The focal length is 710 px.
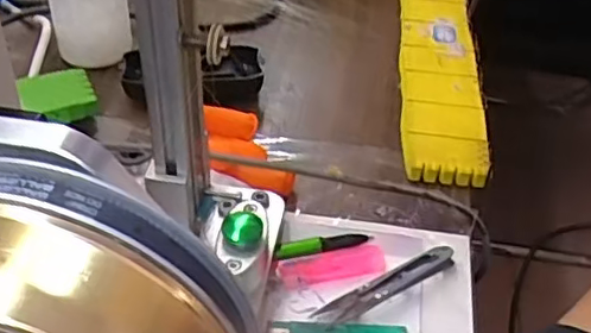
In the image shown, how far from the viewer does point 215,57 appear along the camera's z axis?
14.28 inches

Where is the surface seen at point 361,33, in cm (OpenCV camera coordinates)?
(6.2, -12.5, 67.6)

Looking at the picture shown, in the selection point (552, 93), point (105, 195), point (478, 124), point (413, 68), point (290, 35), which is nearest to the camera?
point (105, 195)

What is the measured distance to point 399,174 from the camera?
518mm

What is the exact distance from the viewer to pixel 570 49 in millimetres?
1023

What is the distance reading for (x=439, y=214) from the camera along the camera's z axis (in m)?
0.48

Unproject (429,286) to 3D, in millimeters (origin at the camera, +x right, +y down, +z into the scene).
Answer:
(82, 73, 430)

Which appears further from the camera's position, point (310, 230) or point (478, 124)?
point (478, 124)

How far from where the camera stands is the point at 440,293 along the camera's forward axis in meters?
0.43

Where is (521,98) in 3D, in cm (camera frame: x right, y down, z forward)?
(48.1, -14.5, 151.8)

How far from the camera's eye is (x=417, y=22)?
65.7 centimetres

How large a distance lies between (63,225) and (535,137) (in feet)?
5.07

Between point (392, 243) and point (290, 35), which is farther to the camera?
point (290, 35)

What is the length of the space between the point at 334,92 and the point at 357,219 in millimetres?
154

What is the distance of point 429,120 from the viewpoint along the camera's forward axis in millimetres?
542

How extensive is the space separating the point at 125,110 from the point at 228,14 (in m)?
0.18

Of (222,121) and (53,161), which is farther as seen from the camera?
(222,121)

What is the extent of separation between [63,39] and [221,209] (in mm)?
252

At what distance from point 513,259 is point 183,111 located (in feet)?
3.25

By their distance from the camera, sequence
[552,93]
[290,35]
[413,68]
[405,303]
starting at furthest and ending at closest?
[552,93], [290,35], [413,68], [405,303]

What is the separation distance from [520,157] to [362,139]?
1173mm

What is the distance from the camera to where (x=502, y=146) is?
1.60 metres

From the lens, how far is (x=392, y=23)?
2.257 feet
